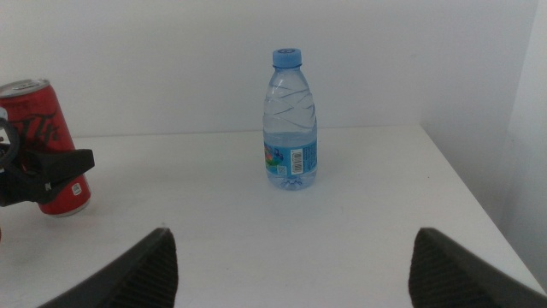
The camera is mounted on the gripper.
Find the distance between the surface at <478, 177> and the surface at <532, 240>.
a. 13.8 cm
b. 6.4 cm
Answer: a. 13.8 cm
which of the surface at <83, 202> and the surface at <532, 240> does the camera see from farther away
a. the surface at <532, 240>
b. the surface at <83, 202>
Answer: a. the surface at <532, 240>
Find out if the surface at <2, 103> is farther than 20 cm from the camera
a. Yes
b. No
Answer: a. Yes
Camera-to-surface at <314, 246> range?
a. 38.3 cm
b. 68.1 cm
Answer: a. 38.3 cm
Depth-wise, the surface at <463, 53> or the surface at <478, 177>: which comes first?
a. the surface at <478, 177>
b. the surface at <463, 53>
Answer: b. the surface at <463, 53>
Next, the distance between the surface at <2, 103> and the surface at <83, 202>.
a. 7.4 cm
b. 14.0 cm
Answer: b. 14.0 cm
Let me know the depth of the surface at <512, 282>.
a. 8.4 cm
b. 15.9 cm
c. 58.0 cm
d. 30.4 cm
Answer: a. 8.4 cm
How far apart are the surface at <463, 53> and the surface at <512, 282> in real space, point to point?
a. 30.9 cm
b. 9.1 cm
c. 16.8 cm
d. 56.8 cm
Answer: d. 56.8 cm
